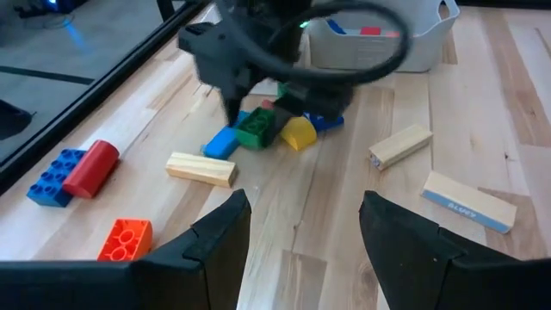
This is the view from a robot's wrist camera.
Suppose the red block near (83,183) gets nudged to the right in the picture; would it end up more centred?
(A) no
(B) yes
B
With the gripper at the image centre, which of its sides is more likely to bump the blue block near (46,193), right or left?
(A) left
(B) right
A
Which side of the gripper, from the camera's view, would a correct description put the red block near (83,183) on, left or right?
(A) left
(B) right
A
